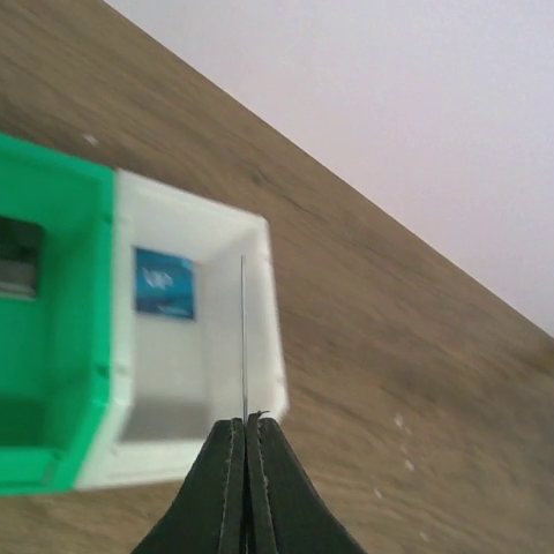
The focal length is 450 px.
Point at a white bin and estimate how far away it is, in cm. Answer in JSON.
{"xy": [176, 368], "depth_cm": 34.3}
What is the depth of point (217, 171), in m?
0.452
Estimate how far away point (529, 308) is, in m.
0.787
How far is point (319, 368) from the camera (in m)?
0.442
